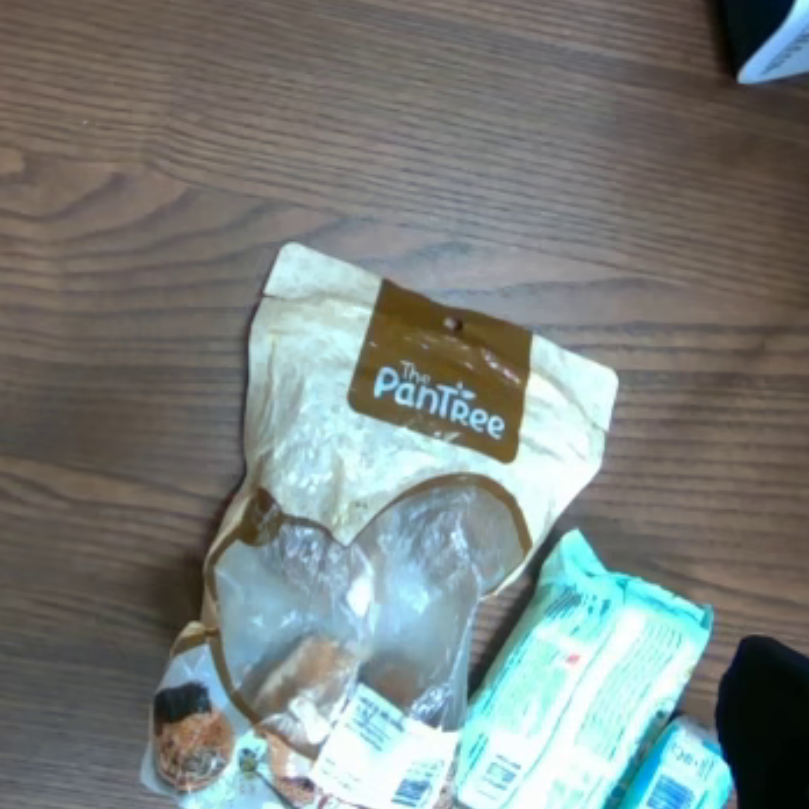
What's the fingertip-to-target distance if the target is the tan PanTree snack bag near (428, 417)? 7.8 inches
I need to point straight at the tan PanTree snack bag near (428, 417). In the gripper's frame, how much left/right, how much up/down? right 1.6 inches, then down 2.2 inches
